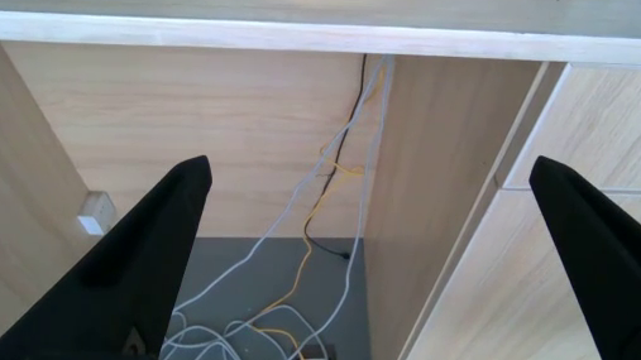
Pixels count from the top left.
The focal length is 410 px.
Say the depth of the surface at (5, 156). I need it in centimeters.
86.1 cm

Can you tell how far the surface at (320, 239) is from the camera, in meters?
1.297 m

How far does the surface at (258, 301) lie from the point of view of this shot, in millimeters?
1177 mm

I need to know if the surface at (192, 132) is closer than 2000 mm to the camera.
Yep

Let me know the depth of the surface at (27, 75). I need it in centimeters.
89.6 cm

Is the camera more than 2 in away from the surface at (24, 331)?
Yep

